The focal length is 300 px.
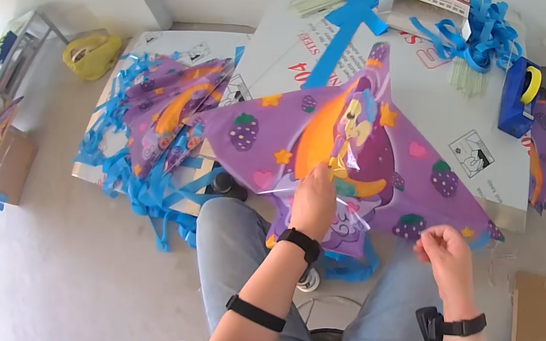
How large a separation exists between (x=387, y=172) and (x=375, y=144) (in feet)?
0.217

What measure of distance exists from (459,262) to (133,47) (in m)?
1.655

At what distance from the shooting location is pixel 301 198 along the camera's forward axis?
1.599ft

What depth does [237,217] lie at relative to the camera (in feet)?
2.052

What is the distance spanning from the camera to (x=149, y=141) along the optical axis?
3.686 ft

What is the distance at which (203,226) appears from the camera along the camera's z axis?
0.610 meters

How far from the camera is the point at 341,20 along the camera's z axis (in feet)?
2.445

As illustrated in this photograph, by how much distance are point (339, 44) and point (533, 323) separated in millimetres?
1176

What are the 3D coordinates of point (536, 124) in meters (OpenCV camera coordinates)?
(0.962, -0.216, 0.805)

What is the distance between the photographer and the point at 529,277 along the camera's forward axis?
78.0 cm

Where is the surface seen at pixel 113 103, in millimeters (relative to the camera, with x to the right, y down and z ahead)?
(-781, -329, 1271)

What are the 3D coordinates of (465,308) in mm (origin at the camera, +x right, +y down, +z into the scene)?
(257, 190, 320)

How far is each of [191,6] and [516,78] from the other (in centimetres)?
139.5

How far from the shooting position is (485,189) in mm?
552

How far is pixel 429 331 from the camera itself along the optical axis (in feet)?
1.166

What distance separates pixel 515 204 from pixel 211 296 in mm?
708

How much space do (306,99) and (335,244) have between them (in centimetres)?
34.6

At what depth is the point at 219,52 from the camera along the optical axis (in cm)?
129.0
